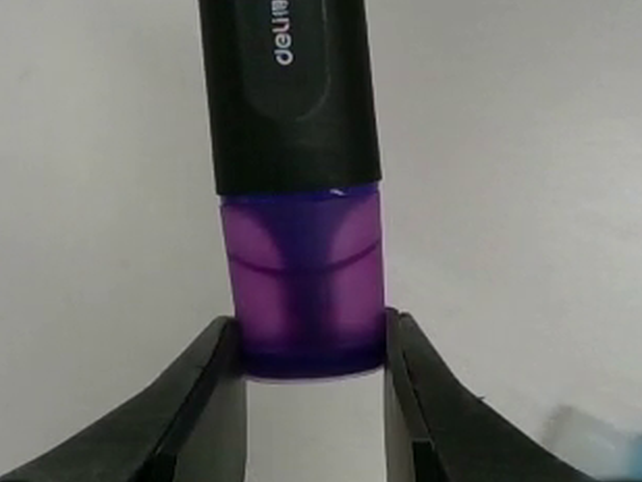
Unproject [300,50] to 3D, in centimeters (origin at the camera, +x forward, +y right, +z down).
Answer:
(14.0, -0.3, -3.2)

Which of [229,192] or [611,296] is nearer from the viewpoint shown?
[229,192]

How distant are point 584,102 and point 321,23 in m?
0.146

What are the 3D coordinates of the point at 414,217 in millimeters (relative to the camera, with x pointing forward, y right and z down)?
(267, 31, -8)

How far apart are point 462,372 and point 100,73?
0.160 m

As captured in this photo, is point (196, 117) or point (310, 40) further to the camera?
point (196, 117)

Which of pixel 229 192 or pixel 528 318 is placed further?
pixel 528 318

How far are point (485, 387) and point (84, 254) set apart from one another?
0.143m

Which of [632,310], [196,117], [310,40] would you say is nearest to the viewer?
[310,40]

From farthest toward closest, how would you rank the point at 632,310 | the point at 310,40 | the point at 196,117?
the point at 196,117, the point at 632,310, the point at 310,40

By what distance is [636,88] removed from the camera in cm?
25.6

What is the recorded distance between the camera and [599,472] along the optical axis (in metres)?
0.253

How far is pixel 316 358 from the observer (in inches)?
5.75

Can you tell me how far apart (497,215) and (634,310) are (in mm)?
52

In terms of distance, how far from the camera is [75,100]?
290mm

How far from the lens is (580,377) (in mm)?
256

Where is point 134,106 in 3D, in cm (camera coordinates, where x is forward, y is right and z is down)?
(28.6, -6.5, -4.6)

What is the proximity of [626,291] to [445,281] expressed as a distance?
2.22 inches

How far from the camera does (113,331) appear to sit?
0.932 feet

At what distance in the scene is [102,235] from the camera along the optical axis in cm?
28.6

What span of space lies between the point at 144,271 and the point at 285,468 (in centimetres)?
8.1

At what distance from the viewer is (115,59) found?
288 millimetres

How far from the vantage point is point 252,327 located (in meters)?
0.148
